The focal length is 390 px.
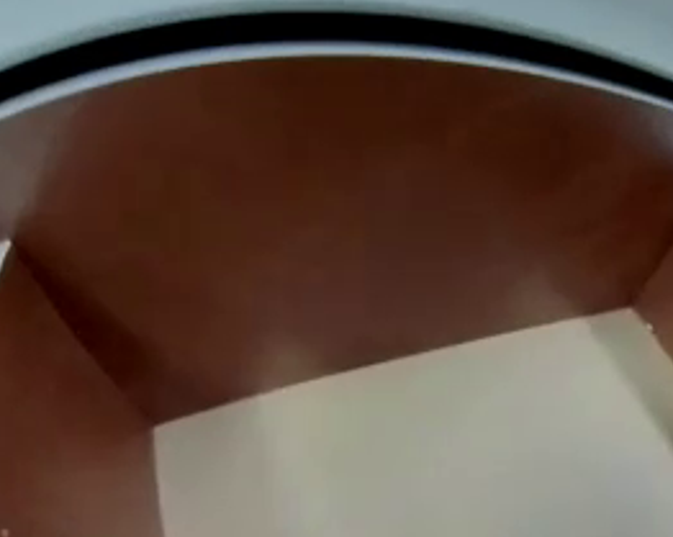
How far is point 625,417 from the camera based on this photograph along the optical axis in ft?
0.453

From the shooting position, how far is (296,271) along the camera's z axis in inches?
5.79

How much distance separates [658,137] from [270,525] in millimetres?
223

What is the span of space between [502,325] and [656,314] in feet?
0.314

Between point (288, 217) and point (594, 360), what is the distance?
0.159 m

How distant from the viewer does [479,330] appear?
18.3 cm

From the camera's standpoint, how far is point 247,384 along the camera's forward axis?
18.2cm

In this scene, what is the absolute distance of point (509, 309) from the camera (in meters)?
0.176

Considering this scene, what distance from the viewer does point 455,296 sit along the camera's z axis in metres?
0.167

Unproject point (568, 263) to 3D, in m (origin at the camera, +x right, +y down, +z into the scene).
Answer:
(0.104, -0.007, 0.161)

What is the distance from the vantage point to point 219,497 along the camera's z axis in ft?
0.524

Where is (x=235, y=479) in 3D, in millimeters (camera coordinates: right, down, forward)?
(-50, 85, 164)

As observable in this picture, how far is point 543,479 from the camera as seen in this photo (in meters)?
0.130

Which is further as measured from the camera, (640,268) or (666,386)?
(640,268)

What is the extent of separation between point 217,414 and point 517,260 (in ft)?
0.504
